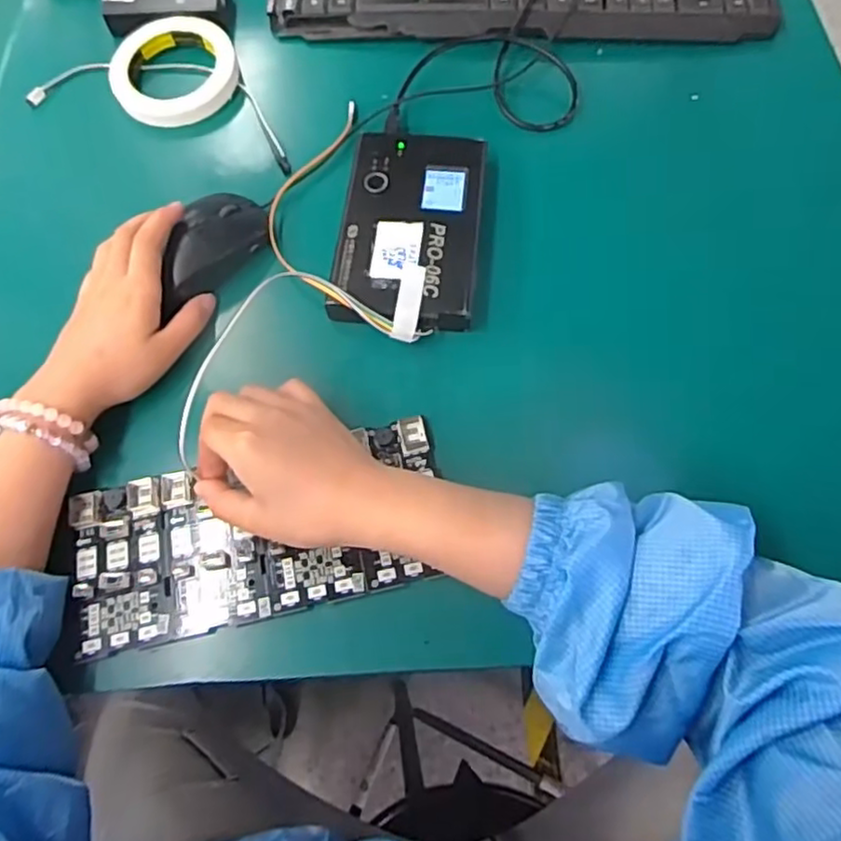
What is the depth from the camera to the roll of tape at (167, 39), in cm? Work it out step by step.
Edge pixels: (107, 72), (239, 72)
True size across the view ≈ 11.2 cm
Size in pixels = 239 − 107 = 132 px
Focal length ≈ 670 px
Distance from the camera = focal length × true size ÷ size in pixels = 670 × 11.2 ÷ 132 = 56.8 cm
